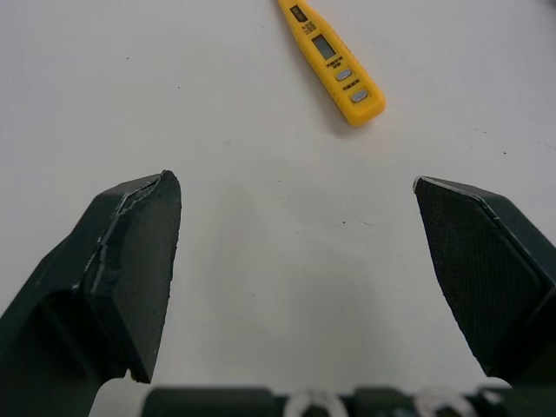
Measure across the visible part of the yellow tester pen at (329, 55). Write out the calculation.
Real size ≈ 2.0 cm
Edges: (312, 68), (345, 45)
Size in the image = sqrt((345 - 312)^2 + (68 - 45)^2) = 40 px
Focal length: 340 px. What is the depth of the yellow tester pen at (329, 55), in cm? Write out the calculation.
Depth = focal length * real size / size in the image = 340 * 2.0 / 40 = 17.0 cm
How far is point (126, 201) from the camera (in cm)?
6.8
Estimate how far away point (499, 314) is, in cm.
6.4
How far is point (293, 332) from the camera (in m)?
0.115
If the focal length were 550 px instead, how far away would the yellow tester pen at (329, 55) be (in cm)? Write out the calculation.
Depth = focal length * real size / size in the image = 550 * 2.0 / 40 = 27.5 cm
